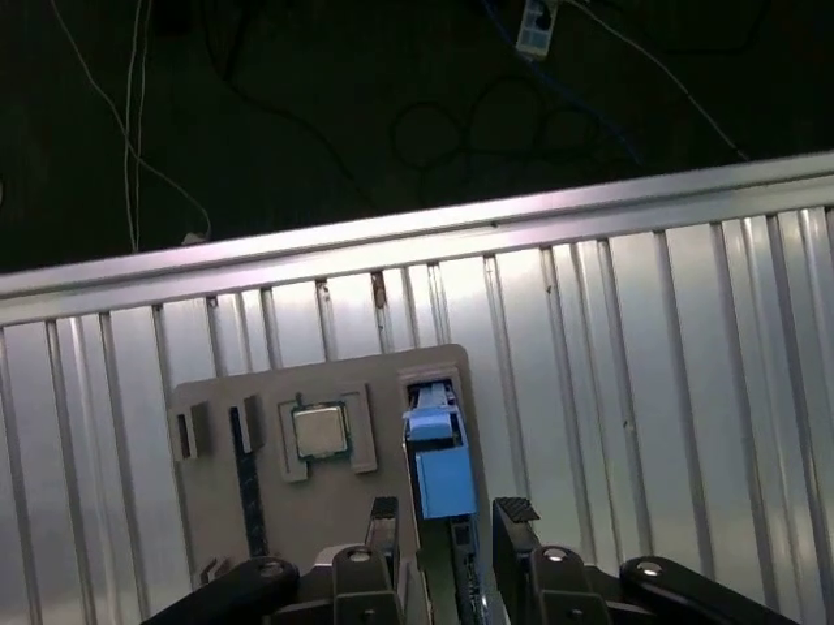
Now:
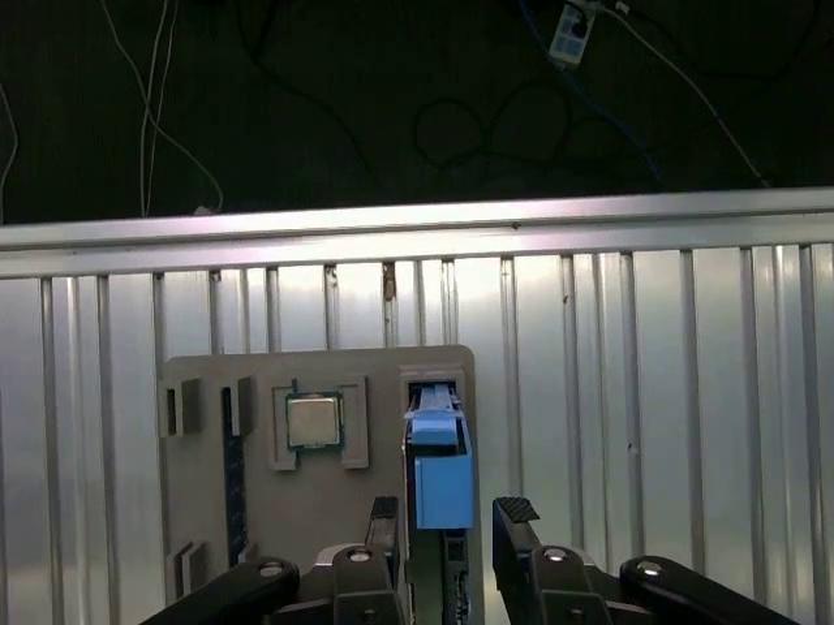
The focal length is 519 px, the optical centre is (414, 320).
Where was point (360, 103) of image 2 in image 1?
[336, 116]
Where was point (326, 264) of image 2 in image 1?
[317, 280]
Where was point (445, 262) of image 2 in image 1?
[430, 266]
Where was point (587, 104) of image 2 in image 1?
[558, 94]
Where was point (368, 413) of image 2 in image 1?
[371, 418]
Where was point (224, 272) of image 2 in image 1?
[221, 297]
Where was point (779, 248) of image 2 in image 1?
[747, 220]
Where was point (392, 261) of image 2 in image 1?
[380, 270]
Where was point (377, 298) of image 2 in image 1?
[369, 307]
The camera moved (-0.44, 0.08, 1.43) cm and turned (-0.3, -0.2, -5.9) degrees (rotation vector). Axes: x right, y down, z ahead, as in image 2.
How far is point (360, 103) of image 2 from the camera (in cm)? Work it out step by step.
Same point in image 1: (336, 116)
Lens distortion: small
Corrected for the turn = (336, 116) rotated by (0.3, 0.2, 5.9) degrees = (359, 106)
Shift in y = 106 - 103 = 3 px, too small to triangulate
Estimated depth: about 119.6 cm
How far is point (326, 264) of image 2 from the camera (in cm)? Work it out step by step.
Same point in image 1: (317, 280)
Lens distortion: small
Corrected for the turn = (317, 280) rotated by (0.3, 0.2, 5.9) degrees = (324, 268)
Shift in y = 268 - 264 = 4 px, too small to triangulate
Estimated depth: about 35.5 cm
